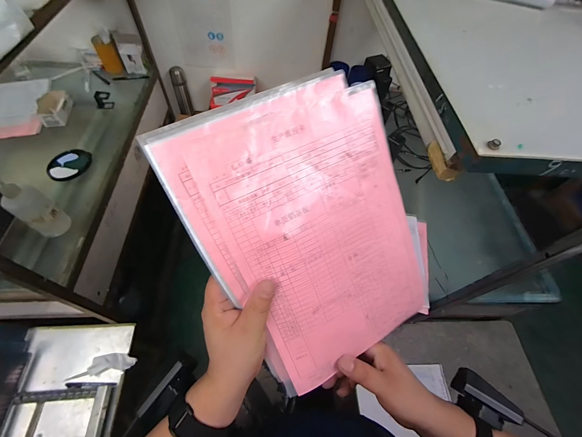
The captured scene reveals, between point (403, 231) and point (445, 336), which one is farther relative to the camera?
point (445, 336)

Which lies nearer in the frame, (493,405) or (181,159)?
(181,159)

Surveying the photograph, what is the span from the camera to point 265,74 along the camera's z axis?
1160 mm

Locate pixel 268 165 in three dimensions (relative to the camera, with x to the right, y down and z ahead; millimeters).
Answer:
(-23, -55, 275)

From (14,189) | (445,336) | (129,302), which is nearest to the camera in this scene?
(14,189)

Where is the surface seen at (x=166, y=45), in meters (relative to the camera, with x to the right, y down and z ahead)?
(-0.500, -0.695, 1.084)

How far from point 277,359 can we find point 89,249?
26.80 inches

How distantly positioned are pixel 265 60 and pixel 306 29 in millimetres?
203

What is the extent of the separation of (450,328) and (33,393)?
4.194 feet

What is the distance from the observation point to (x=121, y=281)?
3.742 ft

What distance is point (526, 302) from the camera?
0.771 meters

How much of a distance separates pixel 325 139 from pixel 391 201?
0.110 metres

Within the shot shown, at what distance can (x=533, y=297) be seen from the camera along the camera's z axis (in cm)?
77.2

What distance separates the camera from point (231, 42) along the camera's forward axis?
1072 millimetres

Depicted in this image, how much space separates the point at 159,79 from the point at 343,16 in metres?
0.809

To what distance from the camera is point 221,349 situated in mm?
278

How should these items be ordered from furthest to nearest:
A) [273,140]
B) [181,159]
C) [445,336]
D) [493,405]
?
[445,336] → [493,405] → [273,140] → [181,159]

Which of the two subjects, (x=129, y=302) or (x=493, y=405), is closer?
(x=493, y=405)

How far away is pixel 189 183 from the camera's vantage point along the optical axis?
0.835ft

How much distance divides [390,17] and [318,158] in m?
0.381

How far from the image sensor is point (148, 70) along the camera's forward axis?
110.0 centimetres

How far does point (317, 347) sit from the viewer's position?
313 mm

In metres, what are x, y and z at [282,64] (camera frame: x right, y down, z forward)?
(-0.035, -0.646, 1.126)
